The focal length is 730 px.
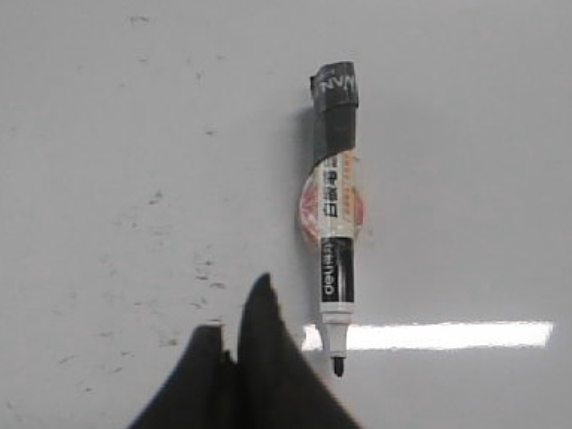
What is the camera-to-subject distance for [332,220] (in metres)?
0.31

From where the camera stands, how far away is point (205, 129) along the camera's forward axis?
1.141 ft

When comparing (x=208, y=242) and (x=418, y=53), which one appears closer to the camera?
(x=208, y=242)

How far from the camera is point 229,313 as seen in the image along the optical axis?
0.33 m

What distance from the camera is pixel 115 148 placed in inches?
13.57

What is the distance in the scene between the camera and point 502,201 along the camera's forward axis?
34.3cm

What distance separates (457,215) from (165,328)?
14.2 cm

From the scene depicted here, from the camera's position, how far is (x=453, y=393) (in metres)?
0.32

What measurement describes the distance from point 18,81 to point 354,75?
0.16 meters

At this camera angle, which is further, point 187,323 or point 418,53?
point 418,53

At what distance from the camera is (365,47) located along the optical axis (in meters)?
0.36

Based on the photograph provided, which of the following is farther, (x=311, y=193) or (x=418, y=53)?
(x=418, y=53)

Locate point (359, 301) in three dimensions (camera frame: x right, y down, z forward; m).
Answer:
(0.033, 0.039, 0.330)

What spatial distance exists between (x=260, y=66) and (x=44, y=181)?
118mm

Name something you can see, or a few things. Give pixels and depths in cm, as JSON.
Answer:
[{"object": "printed label", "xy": [332, 220], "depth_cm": 31.3}]

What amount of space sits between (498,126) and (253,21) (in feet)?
0.42

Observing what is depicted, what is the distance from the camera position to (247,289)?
0.33 meters

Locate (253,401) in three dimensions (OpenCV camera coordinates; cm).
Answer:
(-0.5, 2.6, 10.3)
